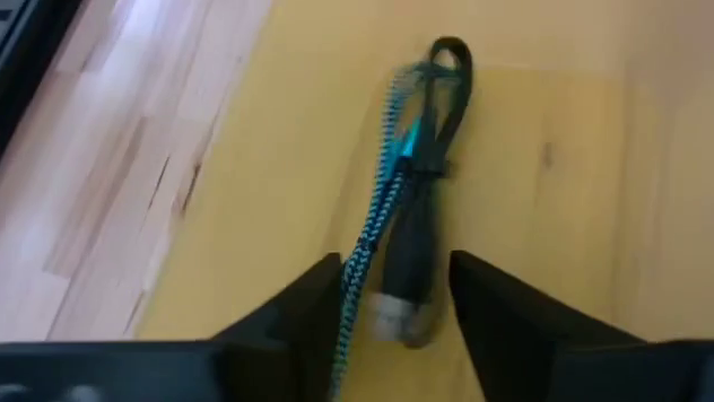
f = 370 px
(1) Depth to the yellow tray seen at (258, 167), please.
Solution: 171 mm
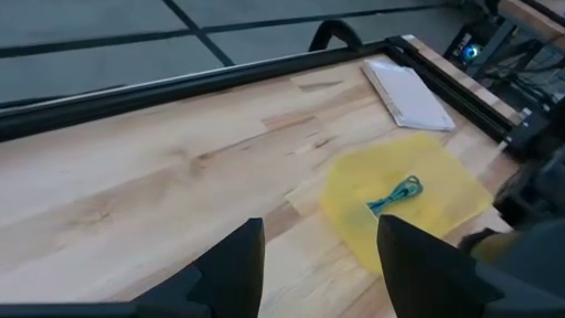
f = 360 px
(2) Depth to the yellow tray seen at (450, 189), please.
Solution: 467 mm
